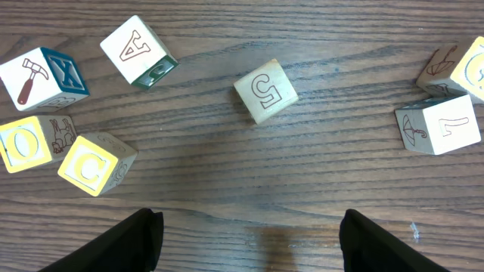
- claw alignment to the hammer cube at (41, 76): Left by 4.8 inches / up by 1.6 inches.
- the yellow-faced cube at (100, 159) lateral side relative to the gripper: Left.
- remaining stroke from the jaw tips to the hammer cube at (41, 76): 3.1 inches.
- the yellow-faced cube at (100, 159) depth: 5.9 inches.
